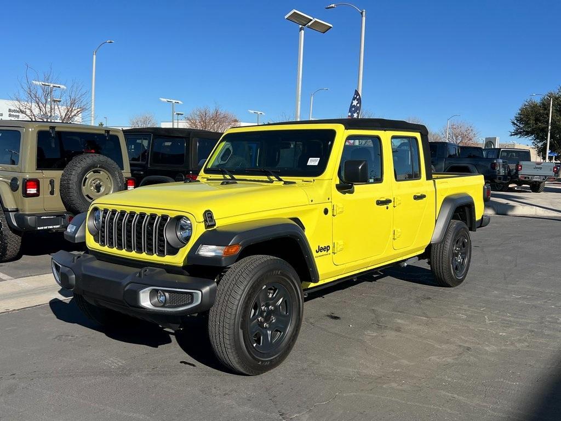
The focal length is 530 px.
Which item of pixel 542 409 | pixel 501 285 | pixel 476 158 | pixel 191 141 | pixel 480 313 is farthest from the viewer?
pixel 476 158

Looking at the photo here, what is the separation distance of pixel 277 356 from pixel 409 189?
2.50 m

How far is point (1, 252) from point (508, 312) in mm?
6524

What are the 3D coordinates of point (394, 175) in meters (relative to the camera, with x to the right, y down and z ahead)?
(1.17, -0.36, 5.38)

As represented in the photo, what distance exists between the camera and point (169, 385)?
12.1ft

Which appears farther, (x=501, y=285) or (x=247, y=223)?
(x=501, y=285)

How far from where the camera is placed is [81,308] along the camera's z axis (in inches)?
178

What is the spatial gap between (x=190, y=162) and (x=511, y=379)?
7496 mm

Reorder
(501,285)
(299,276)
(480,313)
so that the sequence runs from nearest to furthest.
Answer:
(299,276)
(480,313)
(501,285)

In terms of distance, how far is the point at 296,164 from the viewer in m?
4.79

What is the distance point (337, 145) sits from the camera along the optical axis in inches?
184

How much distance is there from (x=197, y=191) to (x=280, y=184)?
0.77 m

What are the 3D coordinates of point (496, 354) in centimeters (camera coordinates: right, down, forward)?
(179, 119, 435)

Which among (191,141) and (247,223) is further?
(191,141)

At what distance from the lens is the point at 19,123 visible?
7.38 meters

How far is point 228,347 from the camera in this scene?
11.7 feet

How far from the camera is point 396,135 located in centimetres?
553

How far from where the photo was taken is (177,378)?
12.5 ft

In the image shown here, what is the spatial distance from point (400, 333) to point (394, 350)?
0.46 m

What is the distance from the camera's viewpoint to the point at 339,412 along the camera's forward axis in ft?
10.9

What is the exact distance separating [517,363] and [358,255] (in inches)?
61.9

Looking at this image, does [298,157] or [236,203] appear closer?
[236,203]

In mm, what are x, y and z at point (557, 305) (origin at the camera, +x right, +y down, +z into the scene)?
(3069, 1047, 5828)
